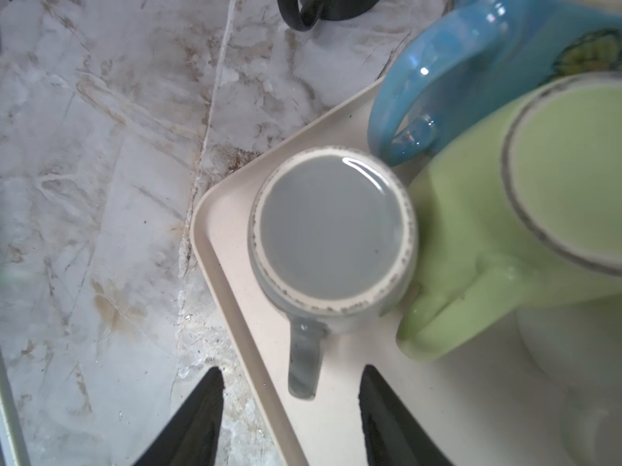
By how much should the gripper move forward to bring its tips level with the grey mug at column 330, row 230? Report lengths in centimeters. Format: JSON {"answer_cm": 1.4}
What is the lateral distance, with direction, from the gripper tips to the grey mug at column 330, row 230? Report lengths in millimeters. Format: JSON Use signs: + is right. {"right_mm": 11}
